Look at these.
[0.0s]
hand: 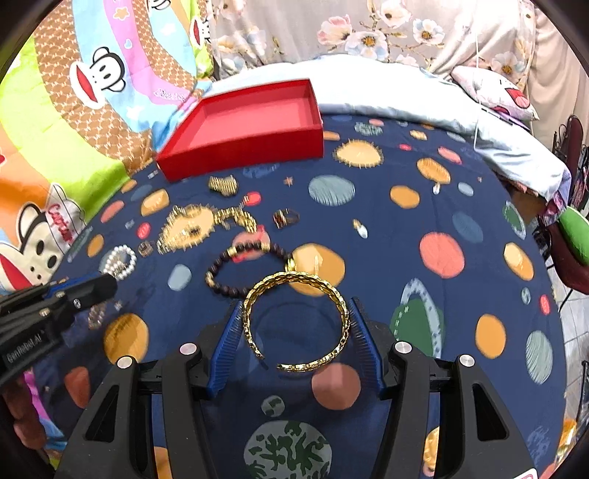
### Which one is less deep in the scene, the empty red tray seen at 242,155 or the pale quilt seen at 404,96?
The empty red tray.

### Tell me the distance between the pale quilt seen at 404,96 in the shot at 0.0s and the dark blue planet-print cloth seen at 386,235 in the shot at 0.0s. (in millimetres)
About 518 millimetres.

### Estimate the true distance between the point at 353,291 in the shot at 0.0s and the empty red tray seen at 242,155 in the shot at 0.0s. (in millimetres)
About 213 millimetres.

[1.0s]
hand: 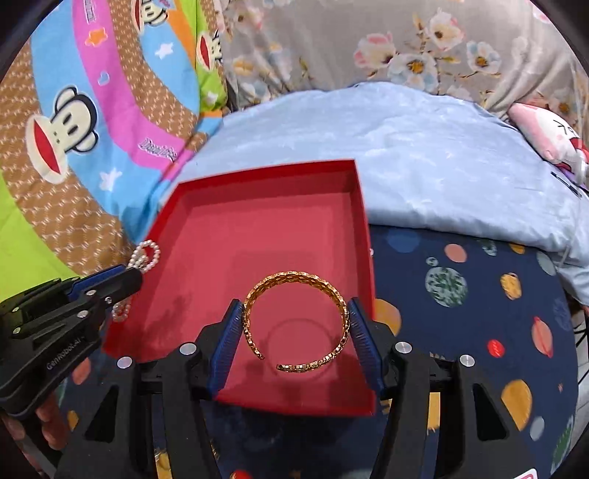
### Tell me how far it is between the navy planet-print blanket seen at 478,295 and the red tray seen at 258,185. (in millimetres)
About 290 millimetres.

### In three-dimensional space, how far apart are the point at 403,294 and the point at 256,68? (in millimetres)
About 1075 millimetres.

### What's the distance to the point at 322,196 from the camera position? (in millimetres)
About 276 millimetres.

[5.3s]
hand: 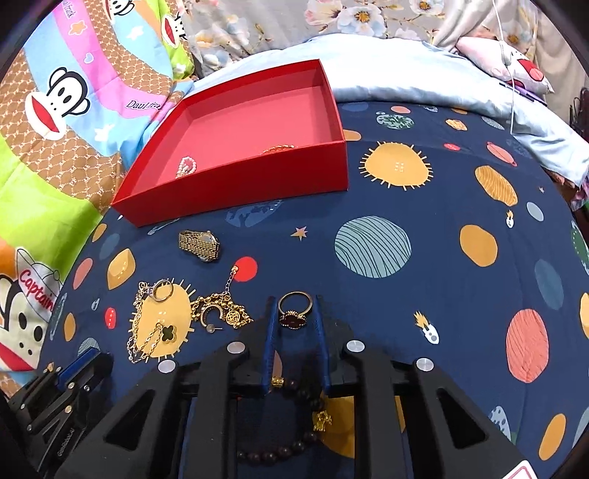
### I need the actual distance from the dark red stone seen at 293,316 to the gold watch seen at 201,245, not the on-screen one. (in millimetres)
About 91 millimetres.

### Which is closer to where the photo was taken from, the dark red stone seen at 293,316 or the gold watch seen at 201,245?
The dark red stone.

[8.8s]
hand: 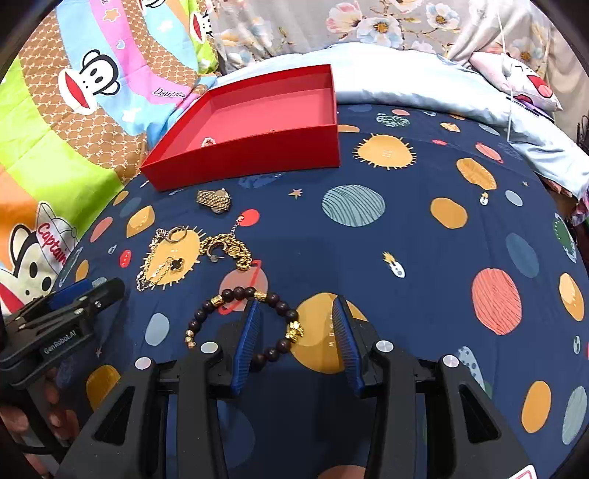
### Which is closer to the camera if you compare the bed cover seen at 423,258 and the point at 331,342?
The point at 331,342.

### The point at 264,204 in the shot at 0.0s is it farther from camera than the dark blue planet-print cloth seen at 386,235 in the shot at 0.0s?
Yes.

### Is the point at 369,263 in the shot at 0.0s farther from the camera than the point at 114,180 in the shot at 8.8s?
No.

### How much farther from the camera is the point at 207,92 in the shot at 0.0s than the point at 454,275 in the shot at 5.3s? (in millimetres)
562 millimetres.

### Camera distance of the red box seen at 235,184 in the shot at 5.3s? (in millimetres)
About 167 millimetres.

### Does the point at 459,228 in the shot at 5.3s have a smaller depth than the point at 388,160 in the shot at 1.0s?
Yes.

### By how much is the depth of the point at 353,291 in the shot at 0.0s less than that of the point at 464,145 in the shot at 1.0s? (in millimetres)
223 millimetres.

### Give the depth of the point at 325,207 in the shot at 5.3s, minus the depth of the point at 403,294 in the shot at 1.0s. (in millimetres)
-35 millimetres.

